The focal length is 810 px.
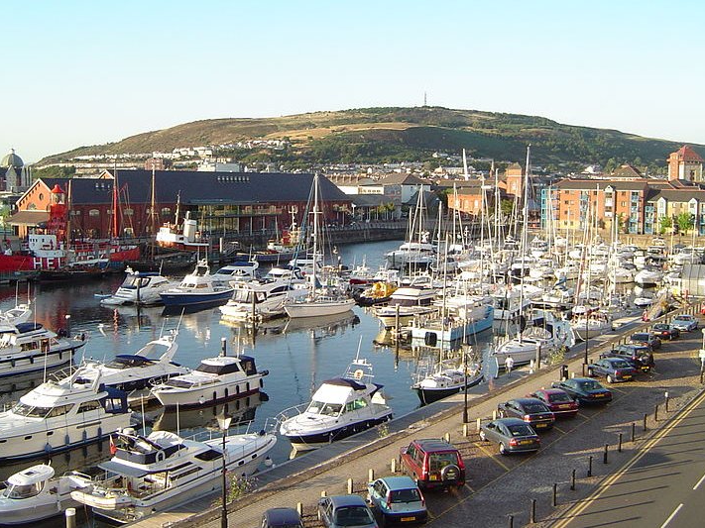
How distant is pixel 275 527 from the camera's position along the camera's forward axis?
14.7 m

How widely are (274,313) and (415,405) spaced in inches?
854

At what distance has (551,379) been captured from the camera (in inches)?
1102

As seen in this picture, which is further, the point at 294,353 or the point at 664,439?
the point at 294,353

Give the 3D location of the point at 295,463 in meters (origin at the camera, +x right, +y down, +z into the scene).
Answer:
(-1.42, 4.99, 20.24)

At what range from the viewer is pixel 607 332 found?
4004cm

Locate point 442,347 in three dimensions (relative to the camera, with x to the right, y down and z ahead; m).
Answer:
(4.30, 3.97, 38.54)

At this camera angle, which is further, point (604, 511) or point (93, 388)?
point (93, 388)

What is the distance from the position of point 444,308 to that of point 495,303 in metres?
9.66

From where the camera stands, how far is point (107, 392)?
26593 mm

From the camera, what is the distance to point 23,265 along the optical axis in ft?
217

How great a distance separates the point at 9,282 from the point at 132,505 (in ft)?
165

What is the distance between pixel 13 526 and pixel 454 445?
10.8m

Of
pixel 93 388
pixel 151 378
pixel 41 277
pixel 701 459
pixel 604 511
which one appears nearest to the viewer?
pixel 604 511

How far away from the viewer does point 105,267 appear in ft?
232

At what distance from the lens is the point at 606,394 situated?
24.2 meters

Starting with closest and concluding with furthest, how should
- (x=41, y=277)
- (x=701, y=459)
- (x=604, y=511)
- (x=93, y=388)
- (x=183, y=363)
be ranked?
(x=604, y=511) → (x=701, y=459) → (x=93, y=388) → (x=183, y=363) → (x=41, y=277)

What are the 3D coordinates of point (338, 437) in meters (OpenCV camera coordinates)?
(-0.43, 5.34, 24.87)

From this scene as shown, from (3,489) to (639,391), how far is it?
62.3 feet

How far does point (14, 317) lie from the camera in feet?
129

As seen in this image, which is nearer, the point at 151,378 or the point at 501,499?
the point at 501,499

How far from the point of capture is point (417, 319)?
1754 inches

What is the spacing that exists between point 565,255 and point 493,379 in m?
43.4
